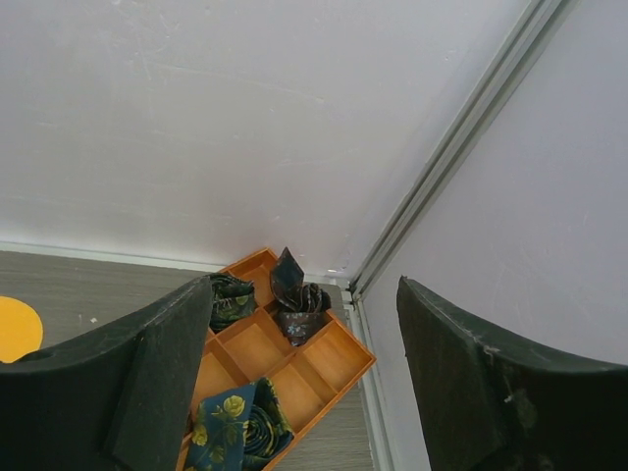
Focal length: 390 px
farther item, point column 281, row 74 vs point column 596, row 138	Point column 281, row 74
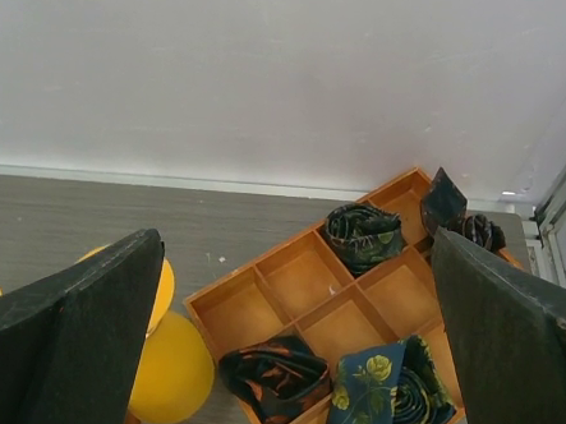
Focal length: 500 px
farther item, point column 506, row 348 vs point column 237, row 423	Point column 237, row 423
